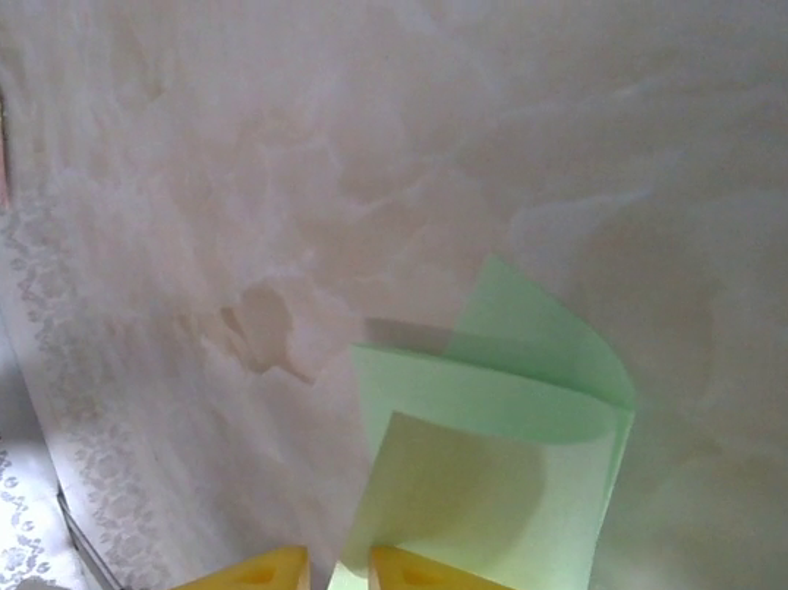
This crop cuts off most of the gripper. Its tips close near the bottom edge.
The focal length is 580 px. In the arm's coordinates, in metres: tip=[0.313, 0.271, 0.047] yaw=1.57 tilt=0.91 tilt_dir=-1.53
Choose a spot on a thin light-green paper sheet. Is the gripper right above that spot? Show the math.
Thin light-green paper sheet: at (498, 435)
Spot straight below the gripper: (352, 567)
Gap right in the picture ~ 0.005 m
Gap up in the picture ~ 0.017 m
Picture right, in the arm's axes = (cos(yaw), sin(yaw)) = (cos(1.57), sin(1.57)) = (0.001, 1.000)
Picture up, in the arm's axes = (-sin(yaw), cos(yaw)) = (-1.000, 0.001)
Move = gap right * picture right + gap up * picture up = 0.005 * (0.001, 1.000) + 0.017 * (-1.000, 0.001) = (-0.017, 0.005) m
Target = tip + move = (0.313, 0.271) + (-0.017, 0.005) = (0.296, 0.276) m
Length of the move = sqrt((-0.017)**2 + 0.005**2) = 0.018 m
Lined up (within 0.02 m)? 0.018 < 0.02, so yes
